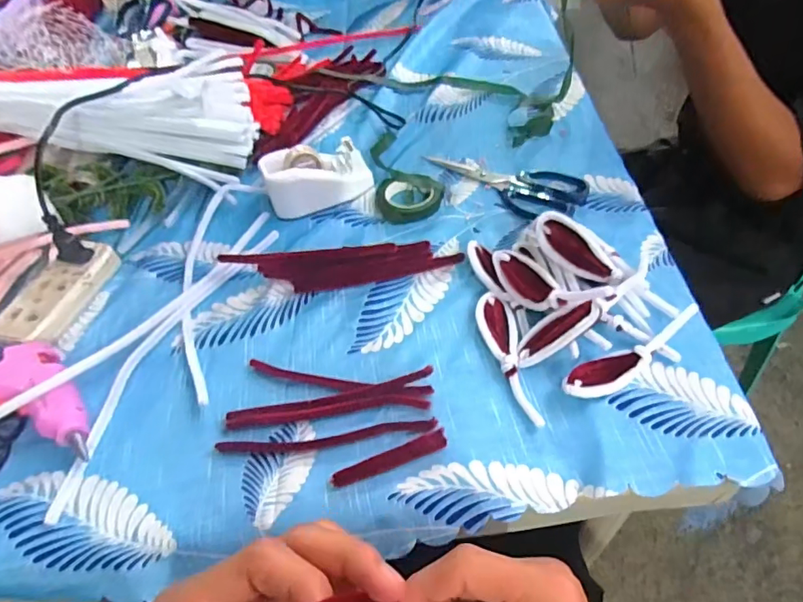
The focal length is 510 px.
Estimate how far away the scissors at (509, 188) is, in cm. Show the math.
Edge pixels: (429, 162), (587, 184)
Real size across the view ~ 16.1 cm
Size in the image = sqrt((587 - 429)**2 + (184 - 162)**2) = 160 px
Depth = focal length * real size / size in the image = 510 * 16.1 / 160 = 51.3 cm
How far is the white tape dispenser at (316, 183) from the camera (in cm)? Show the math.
Edge pixels: (264, 191), (367, 163)
Real size across the view ~ 10.4 cm
Size in the image = sqrt((367 - 264)**2 + (191 - 163)**2) = 107 px
Depth = focal length * real size / size in the image = 510 * 10.4 / 107 = 49.6 cm
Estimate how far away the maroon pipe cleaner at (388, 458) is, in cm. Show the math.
Edge pixels: (331, 484), (445, 436)
Real size across the view ~ 8.3 cm
Size in the image = sqrt((445 - 331)**2 + (484 - 436)**2) = 124 px
Depth = focal length * real size / size in the image = 510 * 8.3 / 124 = 34.1 cm
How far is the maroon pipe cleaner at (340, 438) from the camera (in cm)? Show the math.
Edge pixels: (218, 452), (436, 427)
Real size across the view ~ 15.3 cm
Size in the image = sqrt((436 - 218)**2 + (452 - 427)**2) = 219 px
Depth = focal length * real size / size in the image = 510 * 15.3 / 219 = 35.6 cm
